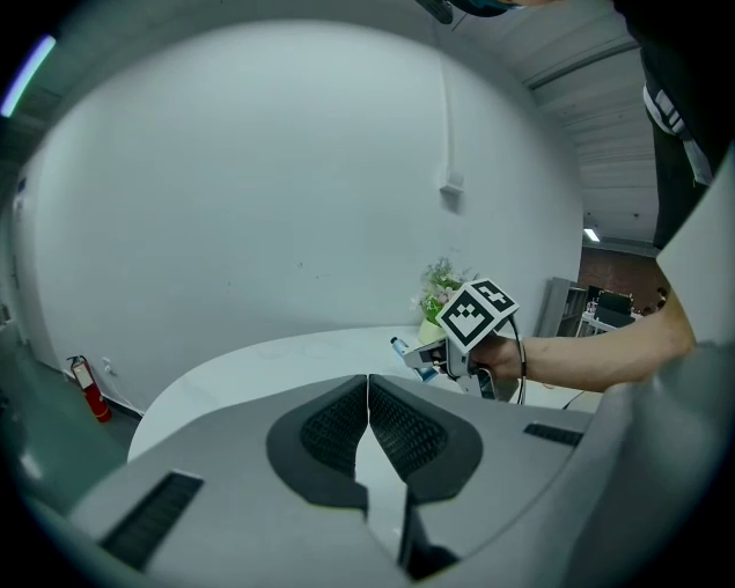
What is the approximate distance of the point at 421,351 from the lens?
0.284m

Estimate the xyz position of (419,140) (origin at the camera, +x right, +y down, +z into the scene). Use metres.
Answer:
(0.203, -0.587, 0.525)

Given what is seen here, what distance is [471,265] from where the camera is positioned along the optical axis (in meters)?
0.715

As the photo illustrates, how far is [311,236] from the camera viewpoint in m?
0.530

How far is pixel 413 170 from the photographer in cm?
55.2

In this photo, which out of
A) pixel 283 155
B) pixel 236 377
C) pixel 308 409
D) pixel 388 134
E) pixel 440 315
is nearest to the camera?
pixel 308 409

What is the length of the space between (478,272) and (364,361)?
0.660m

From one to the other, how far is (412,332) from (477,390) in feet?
1.377

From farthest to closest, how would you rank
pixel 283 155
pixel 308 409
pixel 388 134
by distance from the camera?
pixel 388 134 → pixel 283 155 → pixel 308 409

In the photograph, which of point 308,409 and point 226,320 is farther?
point 226,320

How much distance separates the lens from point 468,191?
0.625 metres

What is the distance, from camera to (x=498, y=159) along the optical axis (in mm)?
622

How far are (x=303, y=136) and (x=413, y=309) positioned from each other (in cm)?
74.5

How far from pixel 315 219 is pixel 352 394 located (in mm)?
544

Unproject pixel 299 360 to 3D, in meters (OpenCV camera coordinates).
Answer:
(-0.174, 0.172, 0.418)

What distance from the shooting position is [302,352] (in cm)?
45.4

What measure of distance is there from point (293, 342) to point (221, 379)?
0.226 meters

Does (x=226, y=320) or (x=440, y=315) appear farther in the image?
(x=226, y=320)

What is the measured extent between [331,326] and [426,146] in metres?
0.782

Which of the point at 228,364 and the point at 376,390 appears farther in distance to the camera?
the point at 228,364

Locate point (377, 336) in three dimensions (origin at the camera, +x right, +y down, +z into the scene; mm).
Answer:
(35, 144, 588)

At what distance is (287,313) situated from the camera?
56.7 centimetres

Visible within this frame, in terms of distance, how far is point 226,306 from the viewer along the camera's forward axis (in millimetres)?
505
